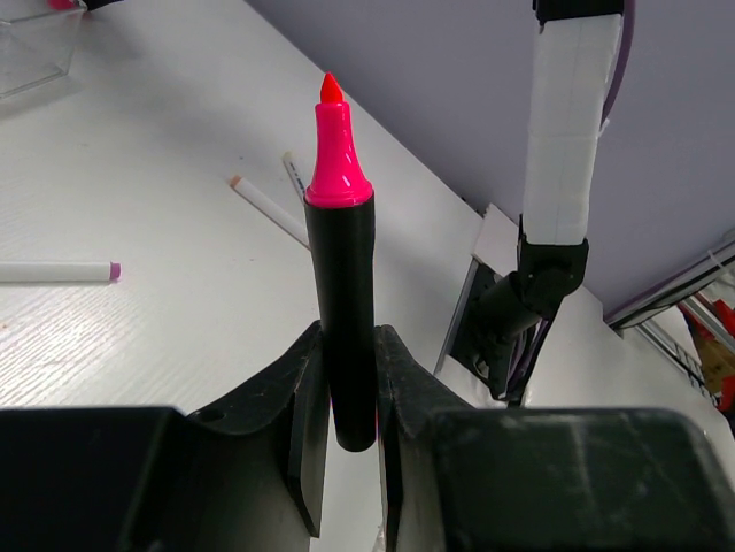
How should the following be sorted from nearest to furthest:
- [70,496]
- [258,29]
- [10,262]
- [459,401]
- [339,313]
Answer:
[70,496] < [459,401] < [339,313] < [10,262] < [258,29]

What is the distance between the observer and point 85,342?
10.45 inches

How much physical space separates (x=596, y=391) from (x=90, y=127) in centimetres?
66.0

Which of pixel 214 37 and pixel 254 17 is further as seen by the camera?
pixel 254 17

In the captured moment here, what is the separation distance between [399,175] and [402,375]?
1.878 ft

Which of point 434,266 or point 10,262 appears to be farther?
point 434,266

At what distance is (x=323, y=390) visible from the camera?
8.9 cm

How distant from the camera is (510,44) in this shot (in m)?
0.643

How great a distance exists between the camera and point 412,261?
53.1cm

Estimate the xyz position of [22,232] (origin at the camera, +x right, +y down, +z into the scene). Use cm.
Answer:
(-22.0, -3.1, 28.0)

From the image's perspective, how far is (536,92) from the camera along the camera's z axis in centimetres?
35.7

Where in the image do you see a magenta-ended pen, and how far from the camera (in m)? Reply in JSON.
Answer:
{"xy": [57, 271], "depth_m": 0.274}

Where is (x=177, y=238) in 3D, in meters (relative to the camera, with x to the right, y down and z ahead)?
(-0.150, -0.034, 0.348)

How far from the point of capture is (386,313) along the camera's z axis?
44.7 cm

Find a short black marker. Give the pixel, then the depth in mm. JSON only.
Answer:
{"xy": [342, 298], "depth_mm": 112}

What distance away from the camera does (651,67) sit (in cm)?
59.8

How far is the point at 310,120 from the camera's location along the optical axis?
0.582 meters

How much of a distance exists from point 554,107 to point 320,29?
504 millimetres

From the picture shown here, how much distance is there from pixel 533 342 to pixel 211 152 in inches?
16.26
